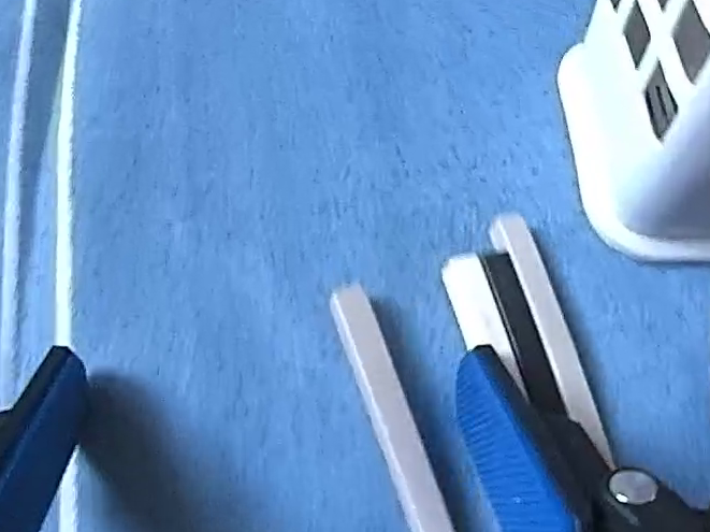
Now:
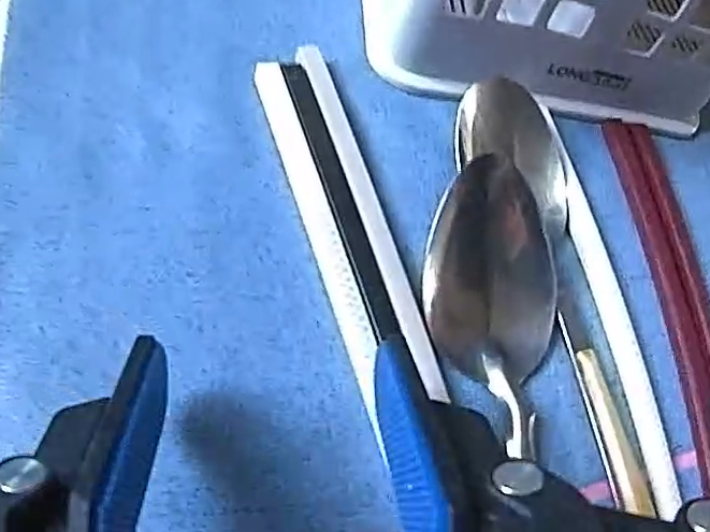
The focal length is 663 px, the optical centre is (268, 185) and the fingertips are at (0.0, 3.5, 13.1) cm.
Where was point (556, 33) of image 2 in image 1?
out of view
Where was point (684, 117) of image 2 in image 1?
out of view
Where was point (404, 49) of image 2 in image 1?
[646, 211]
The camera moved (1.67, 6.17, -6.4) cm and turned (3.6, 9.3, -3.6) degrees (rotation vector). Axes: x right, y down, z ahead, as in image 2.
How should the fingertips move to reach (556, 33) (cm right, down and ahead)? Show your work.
Match in image 1: out of view, so can't triangulate
Depth by eye ≈ 19.0 cm
Right of the camera ≈ 9.0 cm
Down from the camera ≈ -4.8 cm
From the fingertips = (right, down, depth) − fingertips = (9.0, -4.8, 19.0) − (0.0, 3.5, 13.1) = (9.0, -8.3, 5.9) cm
If I closed now, would that point be between the fingertips? no
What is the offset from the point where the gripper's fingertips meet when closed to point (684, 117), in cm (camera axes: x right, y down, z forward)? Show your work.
Match in image 1: out of view, so can't triangulate
Depth by eye ≈ 21.5 cm
Right of the camera ≈ 15.8 cm
Down from the camera ≈ -2.6 cm
From the fingertips = (right, down, depth) − fingertips = (15.8, -2.6, 21.5) − (0.0, 3.5, 13.1) = (15.8, -6.1, 8.4) cm
If I closed now, would that point be between the fingertips? no
